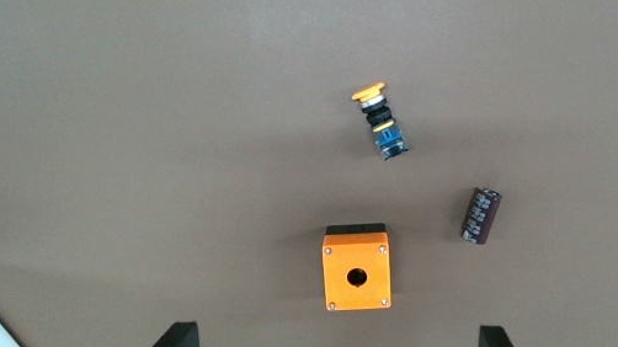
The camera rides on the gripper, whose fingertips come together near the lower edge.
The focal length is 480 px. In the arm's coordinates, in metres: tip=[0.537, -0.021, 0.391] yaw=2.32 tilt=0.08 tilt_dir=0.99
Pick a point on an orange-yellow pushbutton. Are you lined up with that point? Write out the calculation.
Orange-yellow pushbutton: at (356, 255)
Where the gripper would land: (355, 149)
Offset right in the picture ≈ 0.000 m
Offset up in the picture ≈ -0.106 m
Picture right, in the arm's axes = (cos(yaw), sin(yaw)) = (cos(2.32), sin(2.32)) = (-0.681, 0.732)
Picture up, in the arm's axes = (-sin(yaw), cos(yaw)) = (-0.732, -0.681)
Move = offset right × picture right + offset up × picture up = 0.000 × (-0.681, 0.732) + (-0.106) × (-0.732, -0.681) = (0.078, 0.072) m
New position = tip + move = (0.537, -0.021) + (0.078, 0.072) = (0.615, 0.051) m
Length of the move = √(0.078² + 0.072²) = 0.106 m
Lined up (within 0.02 m)? 0.106 ≥ 0.02, so no
